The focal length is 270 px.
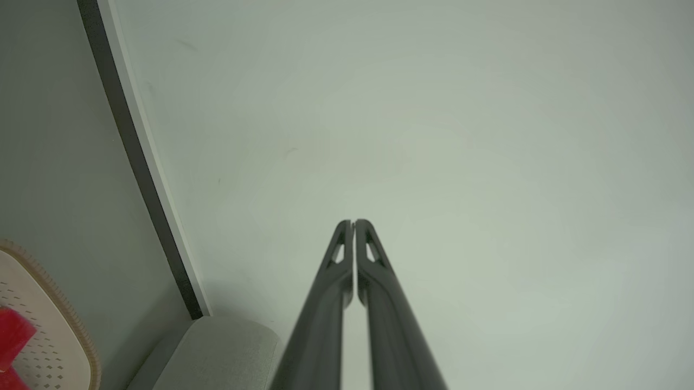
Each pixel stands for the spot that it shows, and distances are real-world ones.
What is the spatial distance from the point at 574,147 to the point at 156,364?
3.429ft

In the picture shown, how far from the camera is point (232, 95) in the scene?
52.9cm

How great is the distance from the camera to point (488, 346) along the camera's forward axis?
0.870 metres

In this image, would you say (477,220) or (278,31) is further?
(477,220)

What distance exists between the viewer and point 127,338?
583 mm

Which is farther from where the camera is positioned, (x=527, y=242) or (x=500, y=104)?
(x=527, y=242)

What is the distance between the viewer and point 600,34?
0.463 m

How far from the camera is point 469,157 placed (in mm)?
581

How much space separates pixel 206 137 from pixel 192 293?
1.588 ft

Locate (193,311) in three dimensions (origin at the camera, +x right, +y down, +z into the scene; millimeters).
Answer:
(-479, 328, 817)

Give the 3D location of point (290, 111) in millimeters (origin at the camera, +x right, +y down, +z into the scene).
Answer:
(-116, -197, 543)

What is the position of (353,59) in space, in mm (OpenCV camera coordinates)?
(13, -281, 497)

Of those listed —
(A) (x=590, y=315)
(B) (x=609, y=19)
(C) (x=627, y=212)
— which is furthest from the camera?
(A) (x=590, y=315)

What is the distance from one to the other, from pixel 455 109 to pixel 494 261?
0.428 m

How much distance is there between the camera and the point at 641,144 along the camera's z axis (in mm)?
550

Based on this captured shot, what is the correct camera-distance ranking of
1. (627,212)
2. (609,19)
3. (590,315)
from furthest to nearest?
(590,315) > (627,212) > (609,19)

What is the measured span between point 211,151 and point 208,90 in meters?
0.128

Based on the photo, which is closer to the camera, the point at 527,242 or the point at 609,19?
the point at 609,19

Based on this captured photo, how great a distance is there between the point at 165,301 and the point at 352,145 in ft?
2.172

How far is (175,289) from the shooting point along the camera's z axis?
0.755 metres

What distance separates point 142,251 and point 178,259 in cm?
9.9

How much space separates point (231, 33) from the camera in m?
0.478

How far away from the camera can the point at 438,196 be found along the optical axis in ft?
2.057
